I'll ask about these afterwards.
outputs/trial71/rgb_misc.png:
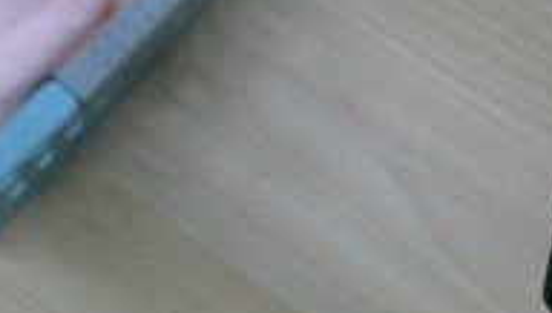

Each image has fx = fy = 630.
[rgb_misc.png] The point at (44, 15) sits 205 millimeters from the camera.
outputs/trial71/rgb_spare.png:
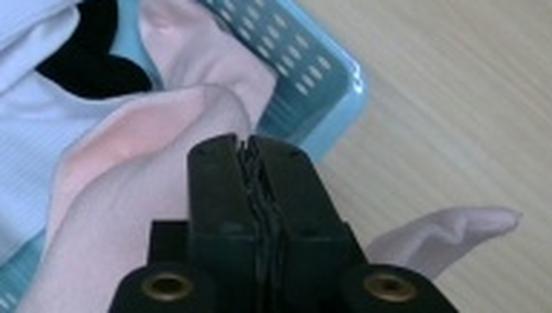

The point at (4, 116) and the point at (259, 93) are 146 millimeters apart.
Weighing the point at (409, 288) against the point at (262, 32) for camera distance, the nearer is the point at (409, 288).
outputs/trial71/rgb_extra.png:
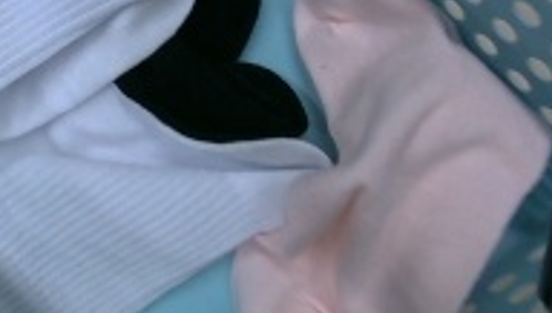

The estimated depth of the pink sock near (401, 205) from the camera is 187 millimeters.
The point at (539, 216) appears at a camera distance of 223 millimeters.
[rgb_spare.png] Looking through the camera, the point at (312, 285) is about 79 millimeters away.
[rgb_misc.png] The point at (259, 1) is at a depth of 269 millimeters.
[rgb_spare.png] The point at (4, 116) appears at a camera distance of 339 millimeters.
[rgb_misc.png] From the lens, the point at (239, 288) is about 236 millimeters away.
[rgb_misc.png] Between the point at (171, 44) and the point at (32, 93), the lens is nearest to the point at (32, 93).
